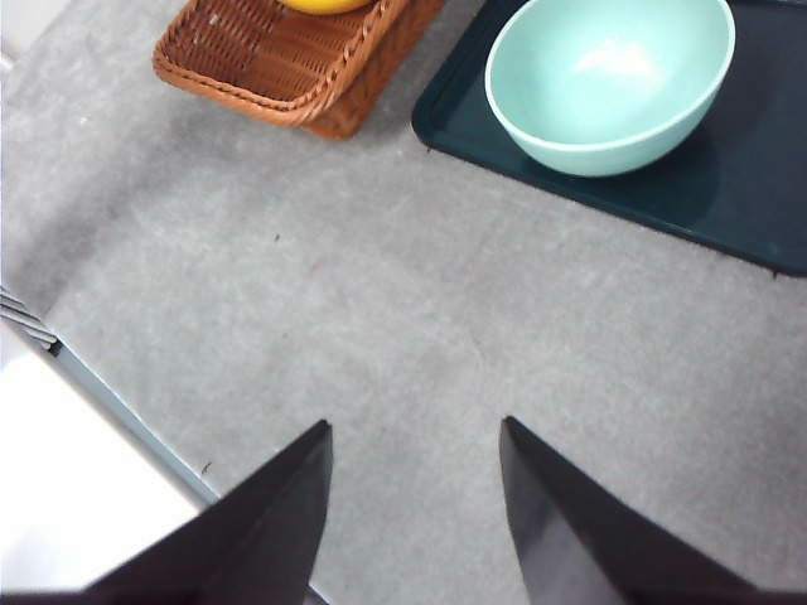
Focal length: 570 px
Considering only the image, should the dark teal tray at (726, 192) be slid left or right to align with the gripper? left
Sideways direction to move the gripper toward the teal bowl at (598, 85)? right
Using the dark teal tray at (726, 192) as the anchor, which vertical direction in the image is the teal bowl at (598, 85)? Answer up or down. up
